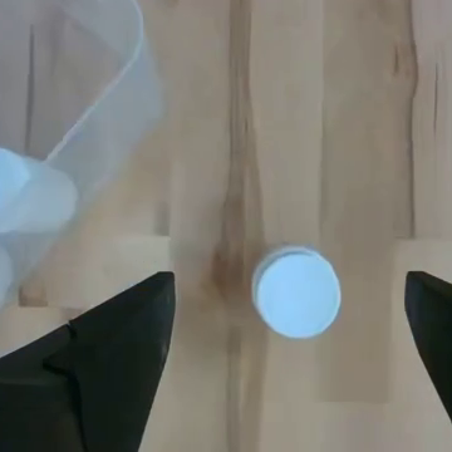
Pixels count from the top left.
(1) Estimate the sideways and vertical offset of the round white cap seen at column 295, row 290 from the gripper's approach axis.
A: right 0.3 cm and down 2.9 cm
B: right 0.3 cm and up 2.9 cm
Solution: A
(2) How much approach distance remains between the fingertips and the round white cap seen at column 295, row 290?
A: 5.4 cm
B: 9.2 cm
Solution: A
